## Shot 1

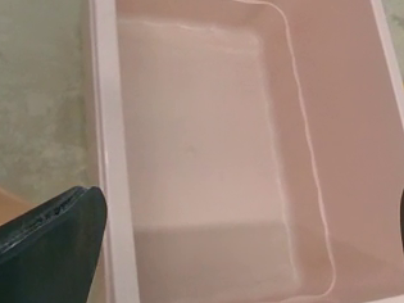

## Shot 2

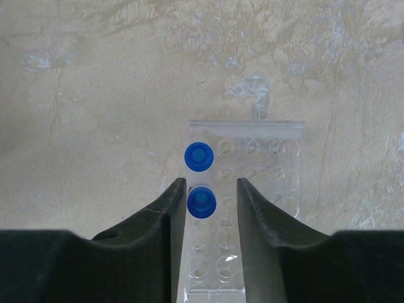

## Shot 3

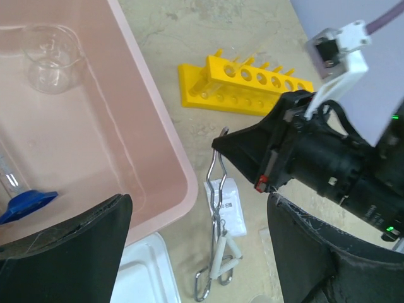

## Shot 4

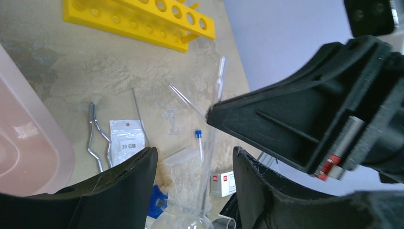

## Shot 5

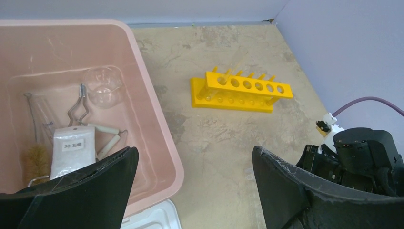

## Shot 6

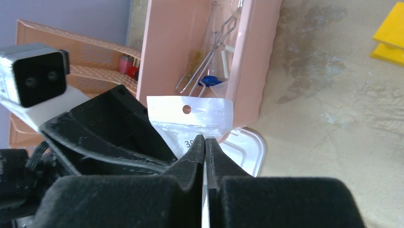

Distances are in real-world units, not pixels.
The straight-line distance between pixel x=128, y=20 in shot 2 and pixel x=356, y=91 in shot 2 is 17.9 centimeters.
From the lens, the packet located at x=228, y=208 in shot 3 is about 43.6 centimeters away.
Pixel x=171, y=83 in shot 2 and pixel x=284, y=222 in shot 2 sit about 15.0 centimeters from each other.
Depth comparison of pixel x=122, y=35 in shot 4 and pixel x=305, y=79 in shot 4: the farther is pixel x=122, y=35 in shot 4.
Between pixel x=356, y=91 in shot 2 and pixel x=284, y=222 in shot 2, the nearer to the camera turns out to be pixel x=284, y=222 in shot 2.
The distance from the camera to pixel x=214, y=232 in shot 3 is 40.5 centimeters.
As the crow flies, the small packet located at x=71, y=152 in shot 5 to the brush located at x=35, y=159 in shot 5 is 5.5 centimeters.
